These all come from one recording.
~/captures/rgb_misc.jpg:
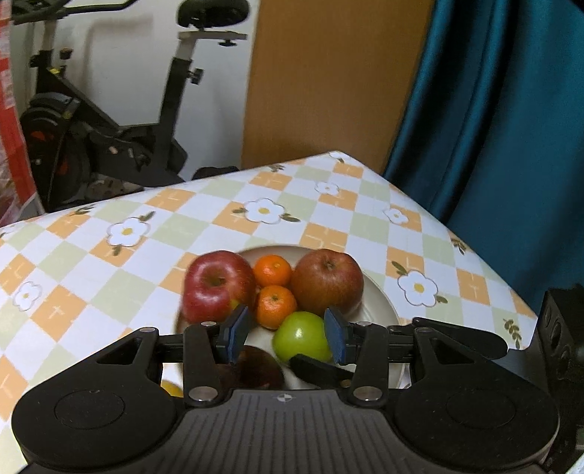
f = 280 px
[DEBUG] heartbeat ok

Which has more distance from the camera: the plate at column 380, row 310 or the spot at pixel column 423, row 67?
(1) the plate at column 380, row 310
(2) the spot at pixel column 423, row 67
2

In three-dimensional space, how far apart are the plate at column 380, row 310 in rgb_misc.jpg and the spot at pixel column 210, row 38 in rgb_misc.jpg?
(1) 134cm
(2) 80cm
2

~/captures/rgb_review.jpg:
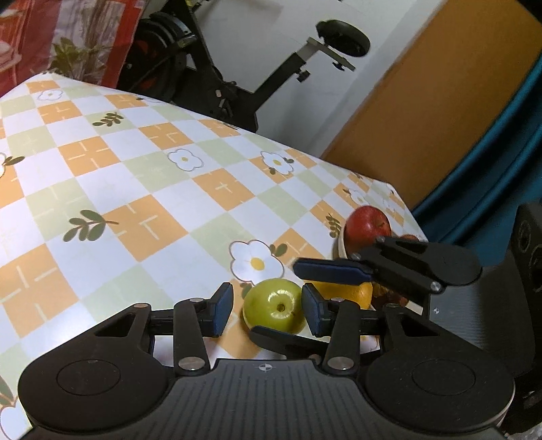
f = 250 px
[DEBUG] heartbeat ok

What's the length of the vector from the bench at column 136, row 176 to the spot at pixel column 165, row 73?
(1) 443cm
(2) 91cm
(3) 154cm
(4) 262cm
2

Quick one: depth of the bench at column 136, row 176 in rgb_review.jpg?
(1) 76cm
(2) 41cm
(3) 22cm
3

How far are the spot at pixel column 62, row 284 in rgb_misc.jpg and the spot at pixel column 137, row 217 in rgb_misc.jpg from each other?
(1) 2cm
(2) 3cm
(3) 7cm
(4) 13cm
4

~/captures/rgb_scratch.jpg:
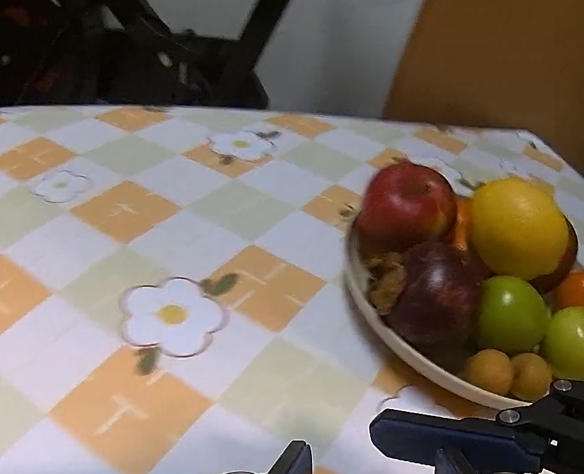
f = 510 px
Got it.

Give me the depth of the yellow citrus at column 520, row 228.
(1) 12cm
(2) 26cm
2

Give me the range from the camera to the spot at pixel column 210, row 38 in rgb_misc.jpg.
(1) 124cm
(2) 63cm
2

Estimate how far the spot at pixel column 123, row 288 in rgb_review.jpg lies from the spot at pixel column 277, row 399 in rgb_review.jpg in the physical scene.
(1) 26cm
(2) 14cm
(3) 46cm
2

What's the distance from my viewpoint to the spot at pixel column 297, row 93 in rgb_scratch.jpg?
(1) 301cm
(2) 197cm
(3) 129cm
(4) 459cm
3

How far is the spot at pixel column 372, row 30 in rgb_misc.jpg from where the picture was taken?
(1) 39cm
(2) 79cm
1

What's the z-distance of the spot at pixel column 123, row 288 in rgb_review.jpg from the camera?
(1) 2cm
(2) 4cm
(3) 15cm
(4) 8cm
3

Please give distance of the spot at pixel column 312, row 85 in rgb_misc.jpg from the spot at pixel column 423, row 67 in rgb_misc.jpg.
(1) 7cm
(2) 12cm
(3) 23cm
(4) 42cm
3

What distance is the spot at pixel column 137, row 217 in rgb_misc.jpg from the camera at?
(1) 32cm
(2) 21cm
1

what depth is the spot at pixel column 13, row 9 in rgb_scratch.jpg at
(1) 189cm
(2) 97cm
2

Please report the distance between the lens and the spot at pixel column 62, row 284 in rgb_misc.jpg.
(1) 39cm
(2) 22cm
2

